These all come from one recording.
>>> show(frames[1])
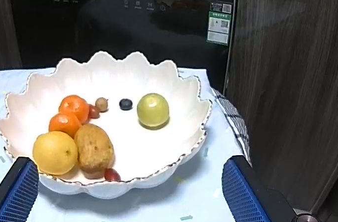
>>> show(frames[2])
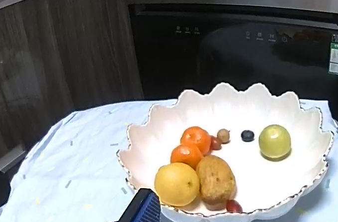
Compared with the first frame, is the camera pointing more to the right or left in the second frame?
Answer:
Left
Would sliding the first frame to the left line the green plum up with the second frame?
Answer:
No
